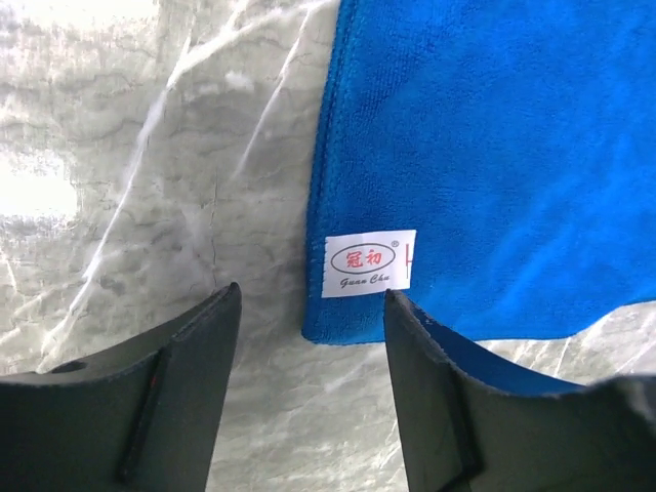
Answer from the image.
Range to the spot at pixel (441, 115)? Use mm. A rough figure will do.
Answer: 153
What distance is there between the spot at pixel (502, 129) and the small white label at (369, 262)? Use mm. A rough figure will do.
Answer: 79
closest to cam between the spot at pixel (77, 199) and the small white label at (369, 262)?
Answer: spot at pixel (77, 199)
How distant is the spot at pixel (77, 199) from the spot at pixel (332, 276)? Use mm. A rough figure will do.
Answer: 92
Estimate the distance from the camera to the spot at pixel (502, 129). Use mm. A rough figure will do.
Answer: 166
Where along the depth axis is the spot at pixel (580, 28), counting from the camera? Use mm. A rough figure will do.
Answer: 161
Please tell me whether the spot at pixel (332, 276) or the spot at pixel (93, 325) is farther from the camera.
Answer: spot at pixel (332, 276)
